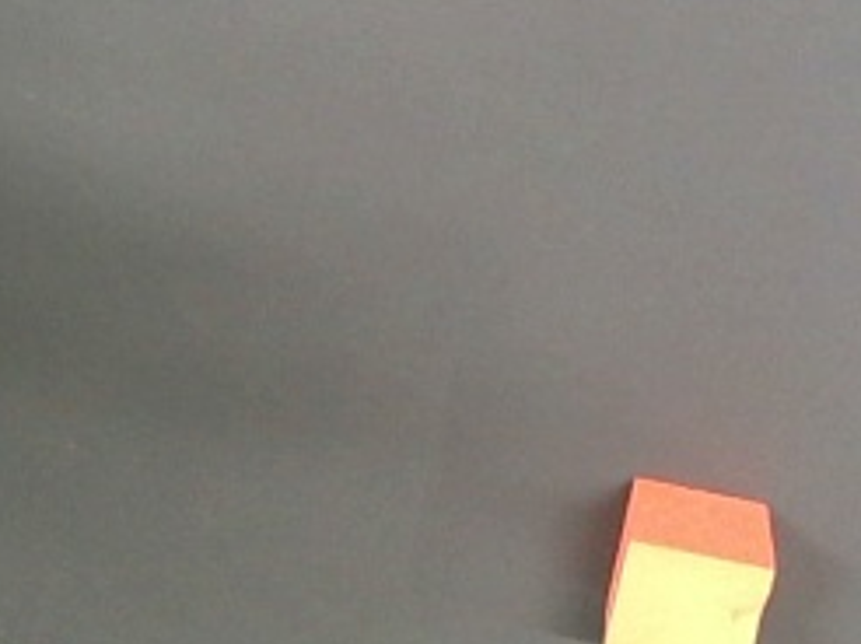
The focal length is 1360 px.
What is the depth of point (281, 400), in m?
0.611
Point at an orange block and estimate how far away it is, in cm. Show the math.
Location: (691, 582)
Endpoints: (613, 573), (763, 605)
Apparent size = sqrt((763 - 613)**2 + (605 - 573)**2) = 153 px
True size ~ 6.1 cm
Depth = focal length * true size / apparent size = 1360 * 6.1 / 153 = 54.2 cm
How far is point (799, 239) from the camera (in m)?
0.570
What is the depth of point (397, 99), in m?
0.573
